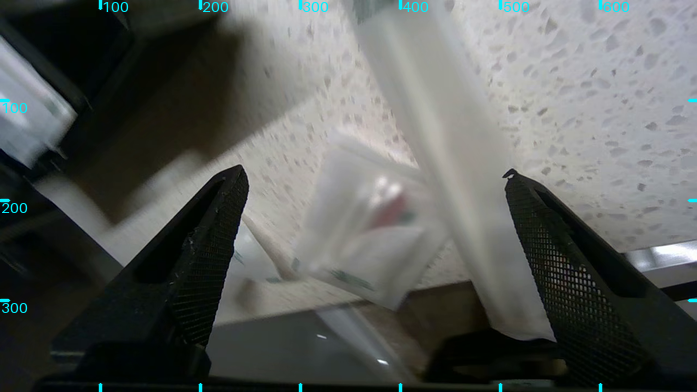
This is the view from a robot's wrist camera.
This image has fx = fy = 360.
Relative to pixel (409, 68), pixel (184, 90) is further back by 4.6 cm.
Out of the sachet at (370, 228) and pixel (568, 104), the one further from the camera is the sachet at (370, 228).
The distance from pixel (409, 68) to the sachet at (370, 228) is 8.0 cm.
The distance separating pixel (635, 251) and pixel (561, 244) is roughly 8.3 cm.
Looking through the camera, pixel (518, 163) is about 13.8 cm away.
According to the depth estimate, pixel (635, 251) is 14.5 cm from the camera.
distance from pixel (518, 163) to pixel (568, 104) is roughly 2.7 cm
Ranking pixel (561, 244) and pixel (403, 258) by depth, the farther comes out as pixel (403, 258).
